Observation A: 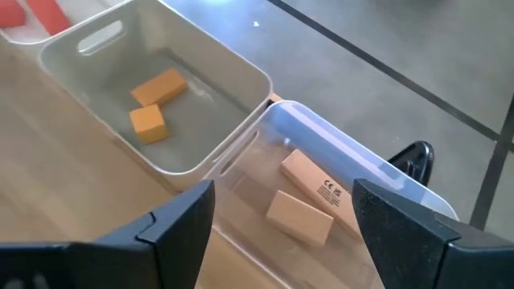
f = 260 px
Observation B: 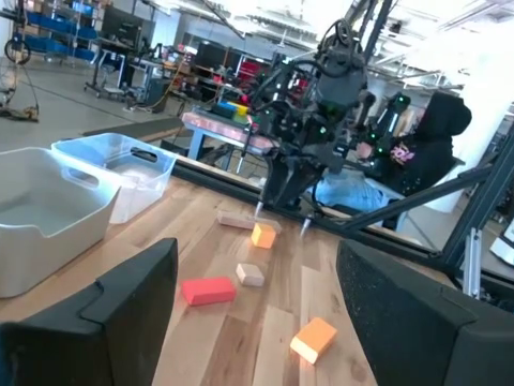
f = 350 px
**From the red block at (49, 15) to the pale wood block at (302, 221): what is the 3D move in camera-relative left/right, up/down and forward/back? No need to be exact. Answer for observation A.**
Right by 32 cm, down by 24 cm and back by 8 cm.

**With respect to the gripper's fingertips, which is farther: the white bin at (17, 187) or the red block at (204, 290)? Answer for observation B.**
The white bin.

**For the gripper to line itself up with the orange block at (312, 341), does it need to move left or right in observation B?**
Right.

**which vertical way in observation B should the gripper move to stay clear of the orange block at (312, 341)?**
Up.

